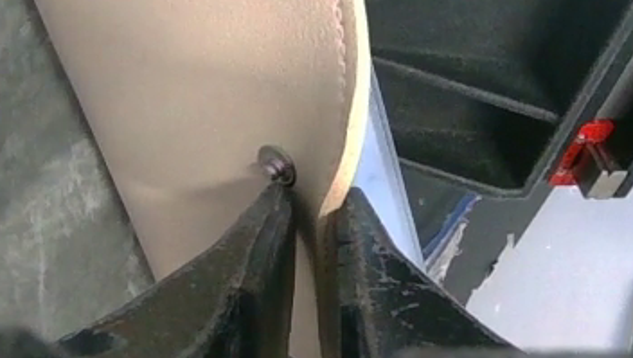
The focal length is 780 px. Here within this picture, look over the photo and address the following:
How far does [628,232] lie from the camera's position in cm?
62.5

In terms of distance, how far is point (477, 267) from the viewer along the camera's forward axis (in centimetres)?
35.4

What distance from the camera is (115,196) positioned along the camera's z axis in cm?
18.1

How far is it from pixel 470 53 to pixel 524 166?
0.028 metres

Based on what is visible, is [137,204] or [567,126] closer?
[567,126]

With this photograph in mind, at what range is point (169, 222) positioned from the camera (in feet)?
0.563

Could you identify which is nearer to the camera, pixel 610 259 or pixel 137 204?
pixel 137 204

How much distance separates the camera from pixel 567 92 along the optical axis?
0.484ft

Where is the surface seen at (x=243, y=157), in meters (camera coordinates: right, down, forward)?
(-0.014, -0.004, 0.149)

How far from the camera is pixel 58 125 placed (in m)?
0.163

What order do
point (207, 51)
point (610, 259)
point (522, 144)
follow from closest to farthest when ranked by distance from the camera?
point (207, 51), point (522, 144), point (610, 259)

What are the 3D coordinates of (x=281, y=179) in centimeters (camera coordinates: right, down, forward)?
(-0.6, 0.0, 14.3)

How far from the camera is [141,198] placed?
171 millimetres

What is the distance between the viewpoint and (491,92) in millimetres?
151

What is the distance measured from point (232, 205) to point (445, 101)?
4.9 cm

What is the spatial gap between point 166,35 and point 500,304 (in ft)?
0.990

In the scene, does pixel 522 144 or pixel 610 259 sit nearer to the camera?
pixel 522 144

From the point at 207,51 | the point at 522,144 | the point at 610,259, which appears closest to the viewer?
the point at 207,51

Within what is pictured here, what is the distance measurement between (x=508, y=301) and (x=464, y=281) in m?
0.075

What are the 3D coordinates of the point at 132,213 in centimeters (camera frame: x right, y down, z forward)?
(-4.1, 0.7, 17.7)

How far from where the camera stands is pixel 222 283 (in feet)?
0.318

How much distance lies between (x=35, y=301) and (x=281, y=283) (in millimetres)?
76
